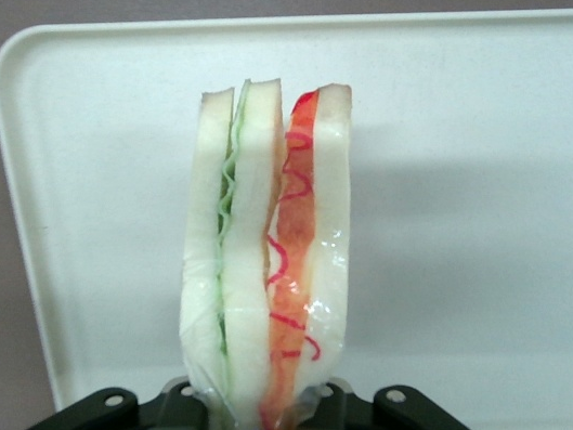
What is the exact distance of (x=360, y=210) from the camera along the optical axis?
0.794 feet

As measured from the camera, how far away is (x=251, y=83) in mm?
123

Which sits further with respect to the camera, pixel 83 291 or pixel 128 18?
pixel 83 291

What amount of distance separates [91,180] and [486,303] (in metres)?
0.25

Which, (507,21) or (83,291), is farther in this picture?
(83,291)

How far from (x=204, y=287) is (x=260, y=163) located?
3.6 centimetres

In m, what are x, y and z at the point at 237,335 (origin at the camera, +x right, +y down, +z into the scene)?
(-0.012, 0.030, 0.105)

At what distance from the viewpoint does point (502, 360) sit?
10.44 inches

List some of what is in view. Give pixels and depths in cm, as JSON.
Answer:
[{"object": "sandwich", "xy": [265, 271], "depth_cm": 10.8}]

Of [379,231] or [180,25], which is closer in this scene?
[180,25]

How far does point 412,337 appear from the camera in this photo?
10.30 inches

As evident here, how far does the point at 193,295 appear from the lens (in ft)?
0.36

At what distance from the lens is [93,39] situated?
221 millimetres

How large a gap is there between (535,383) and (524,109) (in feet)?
0.58

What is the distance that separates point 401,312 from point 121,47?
0.22 metres

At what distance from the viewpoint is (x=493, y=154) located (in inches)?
9.21

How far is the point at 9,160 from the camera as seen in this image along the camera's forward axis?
232mm

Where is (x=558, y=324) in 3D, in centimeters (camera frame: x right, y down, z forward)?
(17.2, 6.9, 25.9)
